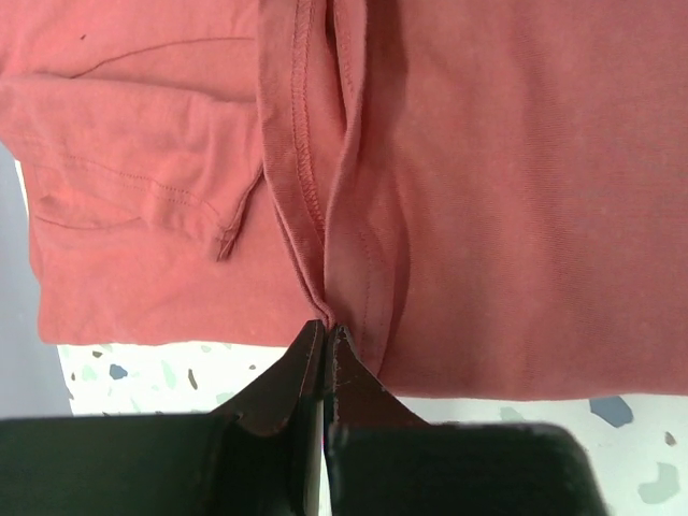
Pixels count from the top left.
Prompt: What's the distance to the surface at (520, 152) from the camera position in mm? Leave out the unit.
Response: 146

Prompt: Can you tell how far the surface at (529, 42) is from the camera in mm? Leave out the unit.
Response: 137

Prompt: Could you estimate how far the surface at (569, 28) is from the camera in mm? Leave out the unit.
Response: 132

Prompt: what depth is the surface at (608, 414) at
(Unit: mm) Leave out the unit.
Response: 157

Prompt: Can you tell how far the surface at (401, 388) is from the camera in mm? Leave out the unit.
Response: 178

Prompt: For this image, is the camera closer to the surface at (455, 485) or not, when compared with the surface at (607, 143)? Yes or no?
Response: yes

